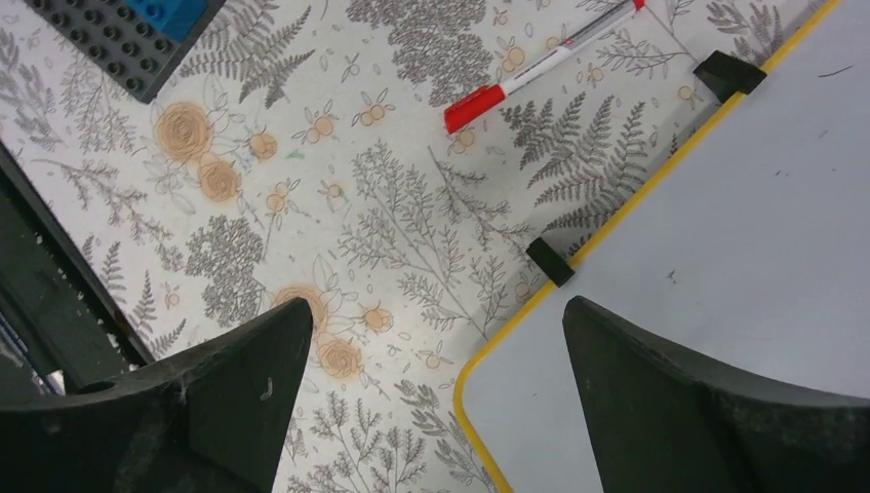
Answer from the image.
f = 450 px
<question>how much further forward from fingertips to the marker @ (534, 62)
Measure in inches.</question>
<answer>7.2 in</answer>
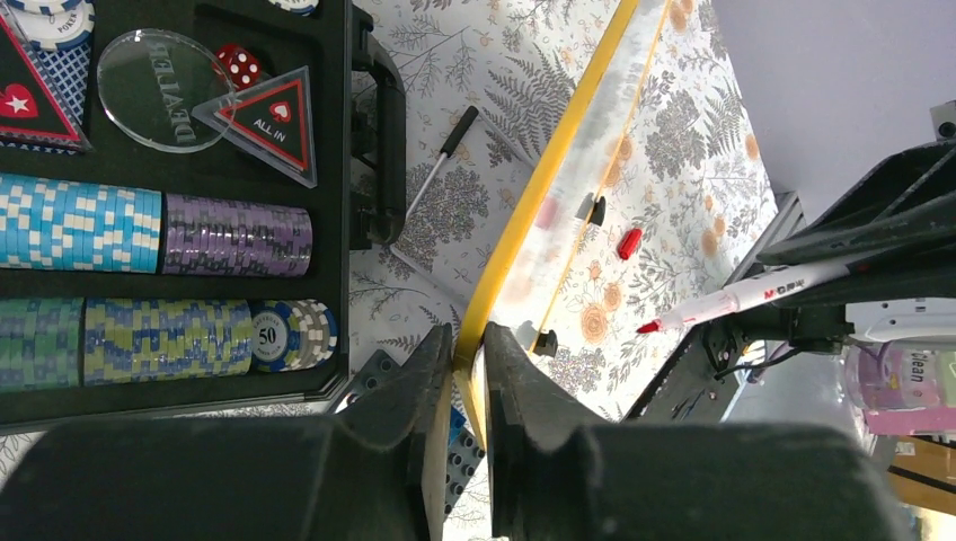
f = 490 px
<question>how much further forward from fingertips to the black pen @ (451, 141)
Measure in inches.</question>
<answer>10.2 in</answer>
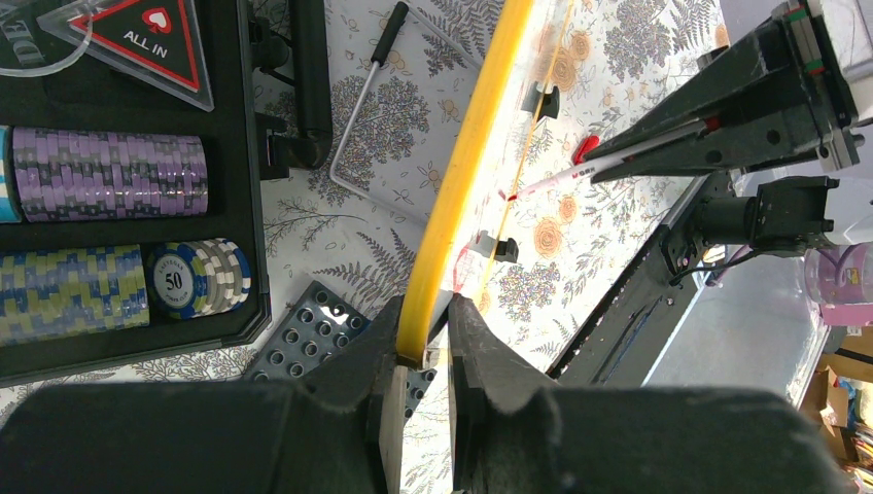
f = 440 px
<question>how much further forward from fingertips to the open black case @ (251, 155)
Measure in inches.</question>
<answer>4.3 in</answer>
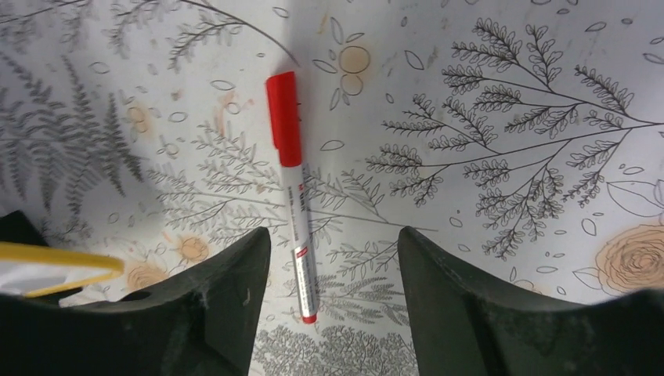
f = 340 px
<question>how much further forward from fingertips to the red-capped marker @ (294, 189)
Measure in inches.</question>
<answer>1.1 in</answer>
